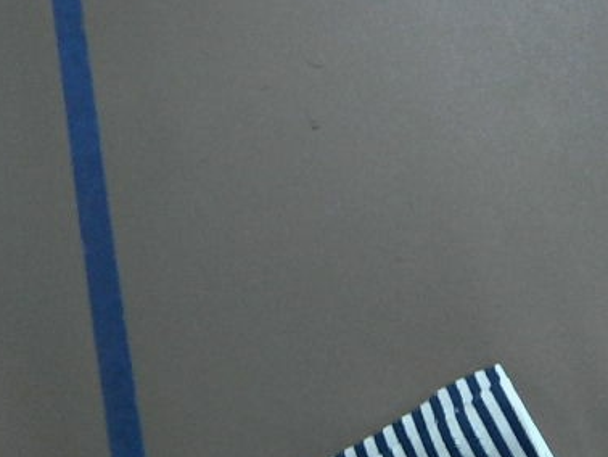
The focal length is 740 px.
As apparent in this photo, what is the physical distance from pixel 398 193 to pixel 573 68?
70mm

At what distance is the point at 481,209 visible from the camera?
0.226 m

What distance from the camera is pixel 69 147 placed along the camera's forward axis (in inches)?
9.64

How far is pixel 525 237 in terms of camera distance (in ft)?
0.731

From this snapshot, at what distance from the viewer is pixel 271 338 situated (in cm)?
22.5

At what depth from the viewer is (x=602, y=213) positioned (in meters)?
0.221

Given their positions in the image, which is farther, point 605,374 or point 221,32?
point 221,32

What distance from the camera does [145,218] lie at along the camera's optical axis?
23.7cm

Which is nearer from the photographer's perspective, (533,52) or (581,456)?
(581,456)

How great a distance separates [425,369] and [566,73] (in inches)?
4.08

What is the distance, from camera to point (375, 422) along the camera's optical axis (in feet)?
0.713

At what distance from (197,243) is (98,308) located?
0.035m

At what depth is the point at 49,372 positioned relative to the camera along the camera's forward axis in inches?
9.08

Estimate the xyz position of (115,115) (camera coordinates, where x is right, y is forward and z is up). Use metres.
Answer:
(-0.061, 0.245, 0.037)

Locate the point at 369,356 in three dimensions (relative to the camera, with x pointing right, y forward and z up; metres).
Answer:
(0.019, 0.221, -0.037)

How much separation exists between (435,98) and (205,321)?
0.099 m

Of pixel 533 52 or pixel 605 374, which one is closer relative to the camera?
pixel 605 374

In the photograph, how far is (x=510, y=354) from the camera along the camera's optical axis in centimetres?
21.7

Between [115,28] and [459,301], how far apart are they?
0.474 feet

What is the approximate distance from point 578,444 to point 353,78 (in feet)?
0.424

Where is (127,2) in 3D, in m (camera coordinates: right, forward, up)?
(-0.060, 0.252, 0.077)
